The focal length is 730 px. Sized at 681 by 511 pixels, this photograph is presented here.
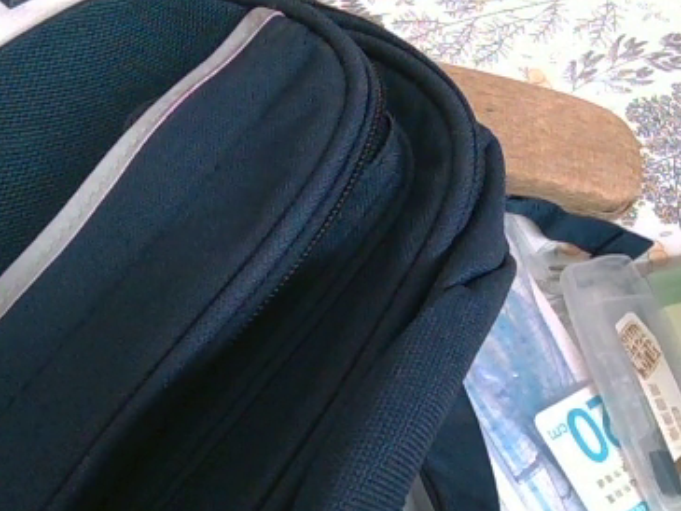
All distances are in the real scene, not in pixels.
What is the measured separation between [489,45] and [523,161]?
0.358 ft

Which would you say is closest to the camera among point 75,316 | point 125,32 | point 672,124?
point 75,316

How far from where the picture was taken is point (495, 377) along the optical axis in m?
0.331

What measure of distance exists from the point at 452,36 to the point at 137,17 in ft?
0.815

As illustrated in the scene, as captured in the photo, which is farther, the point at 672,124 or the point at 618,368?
the point at 672,124

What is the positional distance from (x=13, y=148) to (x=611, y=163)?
10.89 inches

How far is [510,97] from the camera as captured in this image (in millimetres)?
361

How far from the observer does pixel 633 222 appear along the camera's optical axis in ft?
1.245

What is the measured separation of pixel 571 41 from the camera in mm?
439

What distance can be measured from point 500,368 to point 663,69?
226mm

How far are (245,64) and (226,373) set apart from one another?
81mm

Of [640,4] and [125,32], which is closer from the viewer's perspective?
[125,32]

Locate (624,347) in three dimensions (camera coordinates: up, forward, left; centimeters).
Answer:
(-4.2, 33.0, -12.6)

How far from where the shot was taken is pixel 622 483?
32.0 cm

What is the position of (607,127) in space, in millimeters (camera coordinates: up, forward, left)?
(63, 369, -131)

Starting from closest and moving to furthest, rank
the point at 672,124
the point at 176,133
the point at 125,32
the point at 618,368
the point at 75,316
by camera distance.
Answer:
the point at 75,316 → the point at 176,133 → the point at 125,32 → the point at 618,368 → the point at 672,124

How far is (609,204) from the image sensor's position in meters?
0.356

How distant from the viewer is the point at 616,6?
0.460m

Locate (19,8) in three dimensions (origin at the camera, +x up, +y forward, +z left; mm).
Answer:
(89, 259, 116)

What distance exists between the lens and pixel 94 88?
0.663 ft

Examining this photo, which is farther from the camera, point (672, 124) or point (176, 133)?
point (672, 124)

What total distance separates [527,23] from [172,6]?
281mm

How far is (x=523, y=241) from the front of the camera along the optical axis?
36.8 cm
